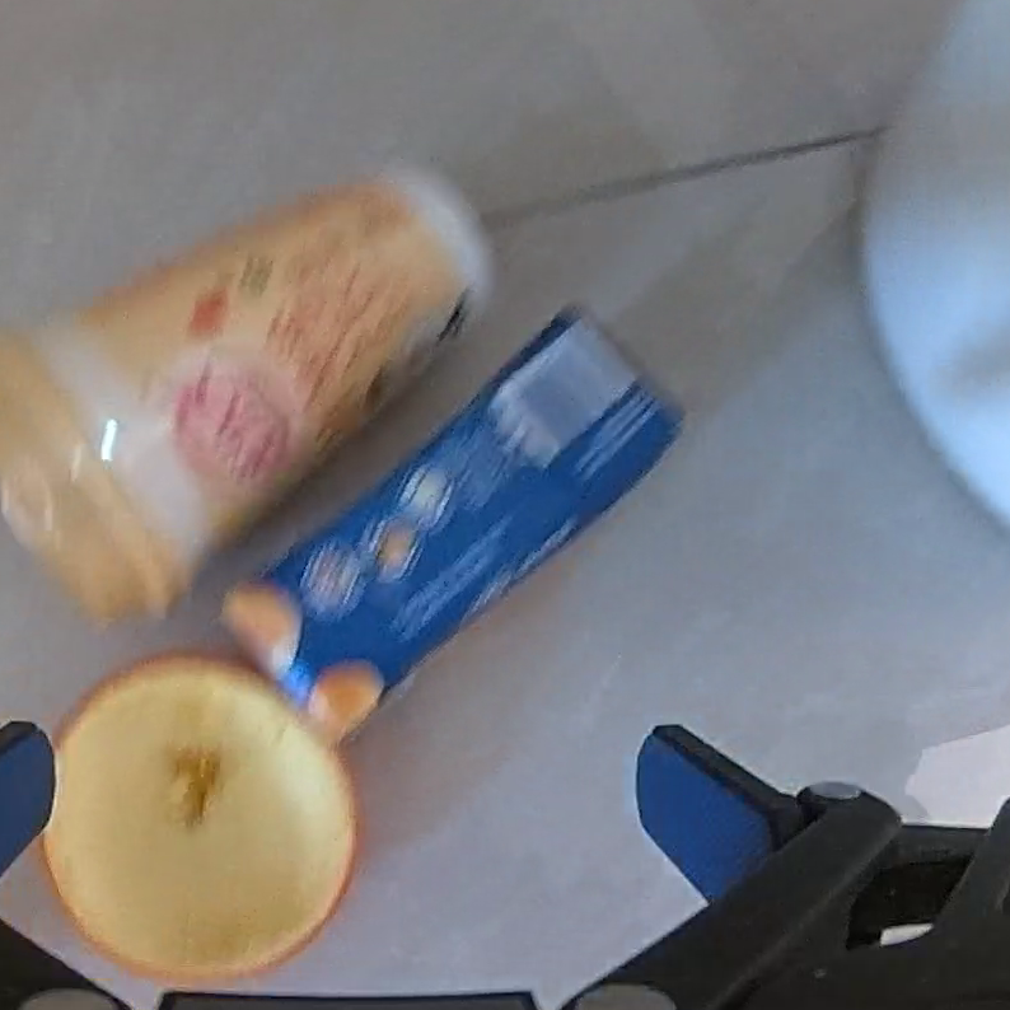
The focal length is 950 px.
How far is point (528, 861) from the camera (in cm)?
22.3
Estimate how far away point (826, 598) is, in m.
0.240
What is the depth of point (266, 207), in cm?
28.0
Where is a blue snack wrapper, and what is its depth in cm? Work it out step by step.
Position in the image: (559, 439)
Opposite edges: (272, 678), (633, 366)
Size in pixels = √((633 − 272)² + (678 − 366)²) = 477 px
Actual size ≈ 10.9 cm
Distance = focal length × actual size / size in pixels = 950 × 10.9 / 477 = 21.7 cm
